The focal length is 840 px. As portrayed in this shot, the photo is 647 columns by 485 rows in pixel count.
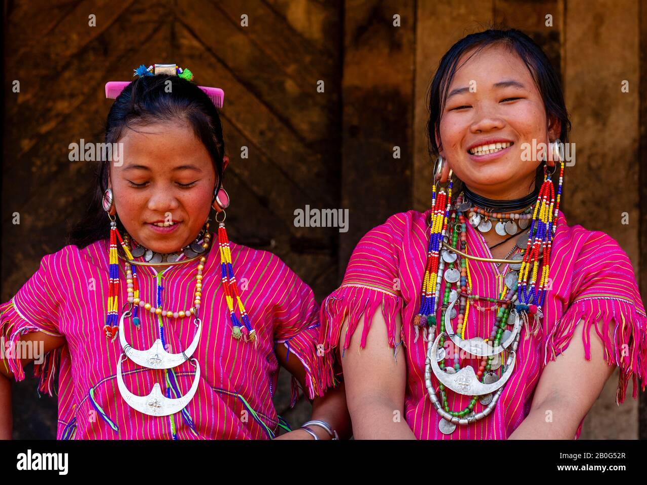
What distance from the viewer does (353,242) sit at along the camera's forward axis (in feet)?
13.3

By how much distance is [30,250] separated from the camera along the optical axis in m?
4.17

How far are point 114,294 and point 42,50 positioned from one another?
215 centimetres

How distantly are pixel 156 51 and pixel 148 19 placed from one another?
167 millimetres

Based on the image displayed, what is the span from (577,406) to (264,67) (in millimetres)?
2526

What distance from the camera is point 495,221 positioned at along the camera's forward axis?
99.9 inches

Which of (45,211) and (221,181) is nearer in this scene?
(221,181)

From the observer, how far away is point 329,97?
4.19m

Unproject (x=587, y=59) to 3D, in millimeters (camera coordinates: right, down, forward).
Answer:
(1264, -877, 4000)

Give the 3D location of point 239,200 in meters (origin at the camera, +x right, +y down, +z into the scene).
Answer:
(-0.42, -0.21, 4.16)

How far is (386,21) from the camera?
4044 millimetres

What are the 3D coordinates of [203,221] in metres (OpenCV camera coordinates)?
(-0.36, -0.06, 2.54)

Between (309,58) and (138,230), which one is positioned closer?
(138,230)

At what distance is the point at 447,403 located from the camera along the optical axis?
2.34 metres

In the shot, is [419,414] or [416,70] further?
[416,70]

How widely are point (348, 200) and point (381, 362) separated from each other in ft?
5.83

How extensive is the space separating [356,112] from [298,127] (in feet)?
1.03

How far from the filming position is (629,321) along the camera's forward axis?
7.40ft

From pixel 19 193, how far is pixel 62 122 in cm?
42

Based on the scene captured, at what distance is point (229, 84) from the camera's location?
4.13 meters

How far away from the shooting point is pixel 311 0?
13.7ft
